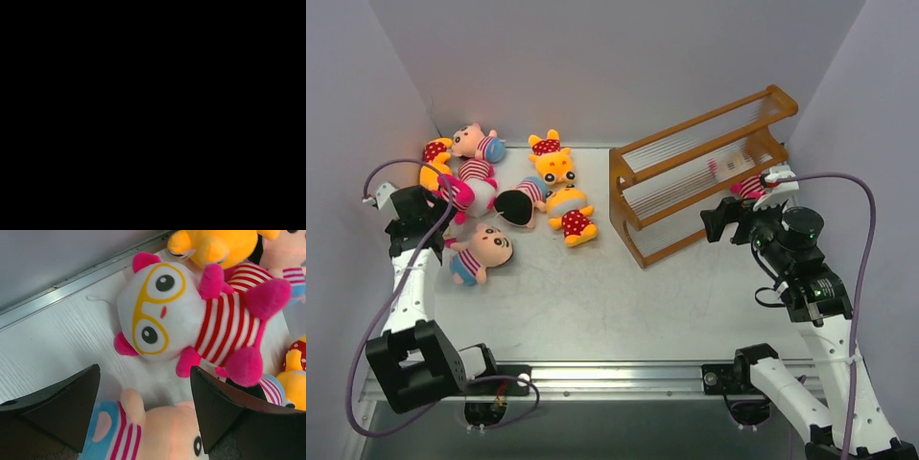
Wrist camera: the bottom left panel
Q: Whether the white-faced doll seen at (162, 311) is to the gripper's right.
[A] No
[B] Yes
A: [B]
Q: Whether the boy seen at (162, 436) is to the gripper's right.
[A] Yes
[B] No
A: [A]
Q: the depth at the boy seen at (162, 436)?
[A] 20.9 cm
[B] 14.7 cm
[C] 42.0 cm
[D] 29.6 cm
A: [A]
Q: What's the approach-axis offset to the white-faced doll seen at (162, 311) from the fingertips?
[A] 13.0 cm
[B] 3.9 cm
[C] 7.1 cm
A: [C]
